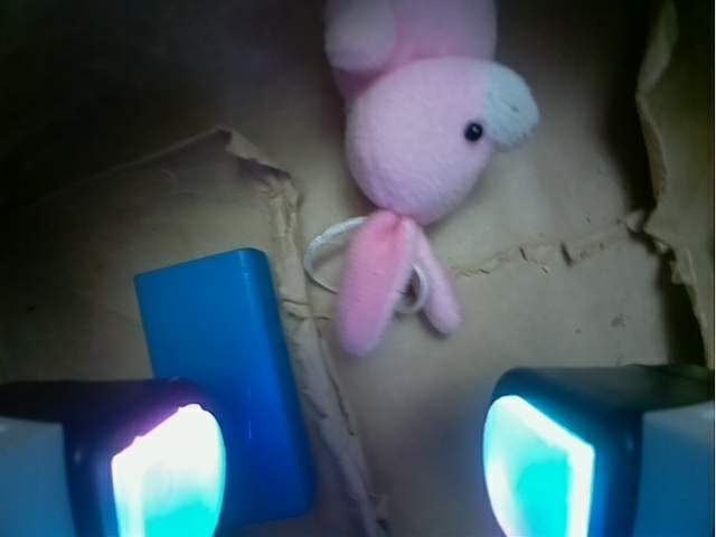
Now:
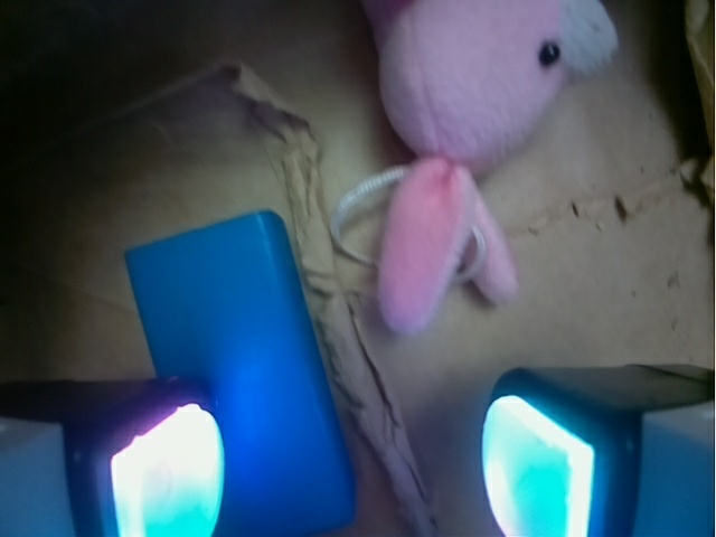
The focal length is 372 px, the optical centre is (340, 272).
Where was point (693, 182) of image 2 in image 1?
[638, 232]
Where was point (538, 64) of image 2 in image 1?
[464, 140]
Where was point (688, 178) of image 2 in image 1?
[633, 228]
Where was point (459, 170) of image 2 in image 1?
[405, 221]
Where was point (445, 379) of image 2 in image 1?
[401, 398]
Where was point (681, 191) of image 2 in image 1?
[627, 240]
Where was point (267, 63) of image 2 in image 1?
[261, 123]
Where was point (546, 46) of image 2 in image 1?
[471, 126]
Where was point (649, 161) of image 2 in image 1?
[597, 211]
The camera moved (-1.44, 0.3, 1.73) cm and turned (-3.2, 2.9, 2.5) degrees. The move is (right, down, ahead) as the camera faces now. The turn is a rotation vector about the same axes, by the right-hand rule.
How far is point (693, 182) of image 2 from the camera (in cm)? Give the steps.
Same point in image 1: (638, 232)
Lens distortion: too large to triangulate
Depth by eye ≈ 9.9 cm
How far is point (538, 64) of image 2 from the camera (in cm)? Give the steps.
Same point in image 1: (464, 140)
Lens distortion: too large to triangulate
Depth by eye ≈ 6.7 cm
